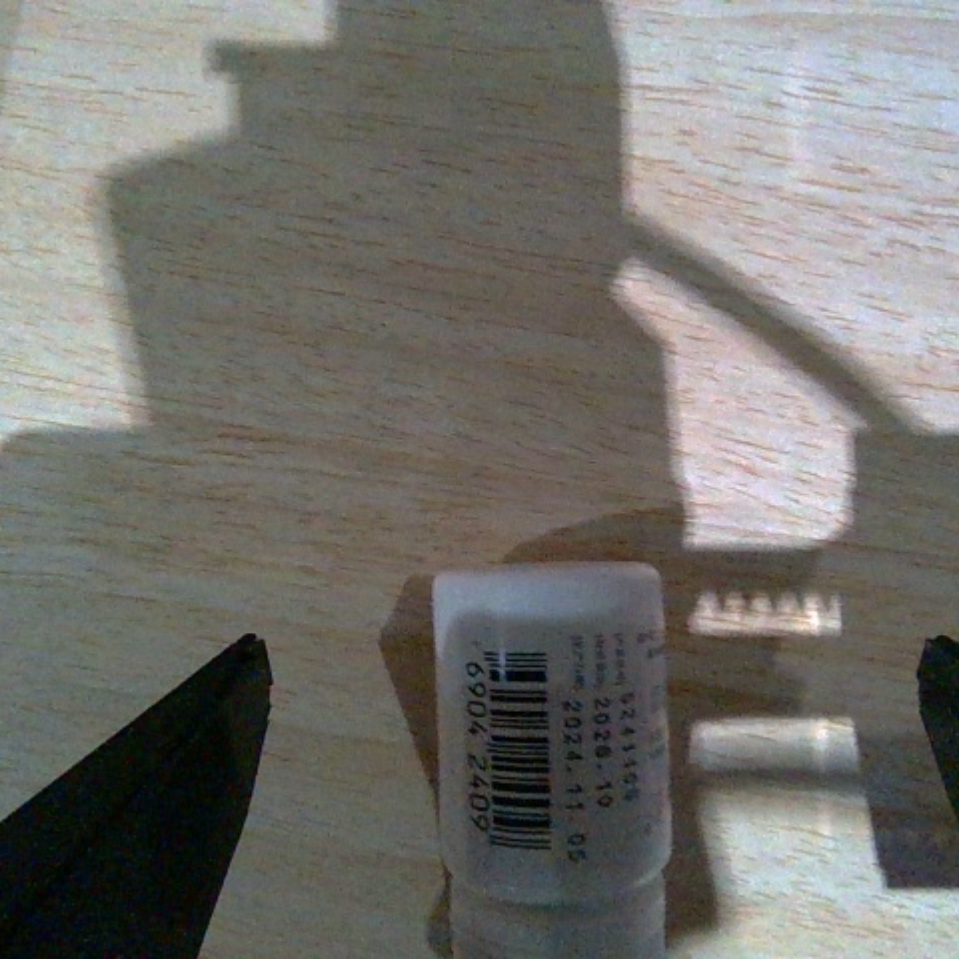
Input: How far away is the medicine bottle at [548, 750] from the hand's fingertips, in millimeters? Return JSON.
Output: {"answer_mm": 14}
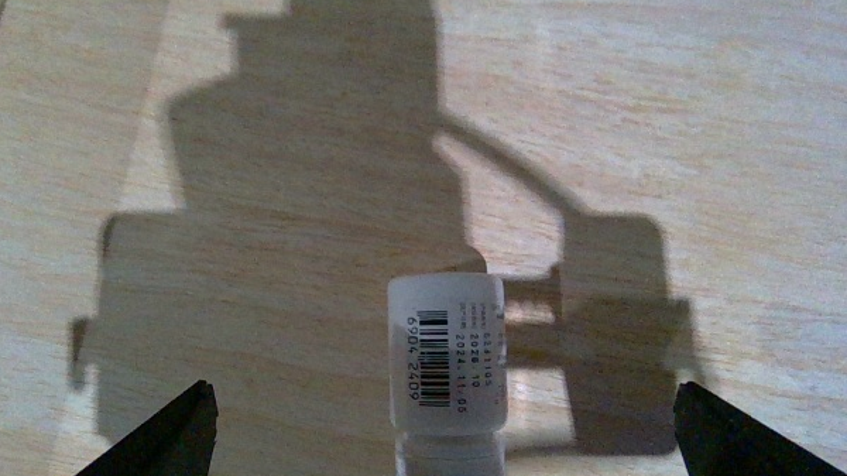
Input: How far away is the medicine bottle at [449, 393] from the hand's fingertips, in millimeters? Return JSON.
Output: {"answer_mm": 29}
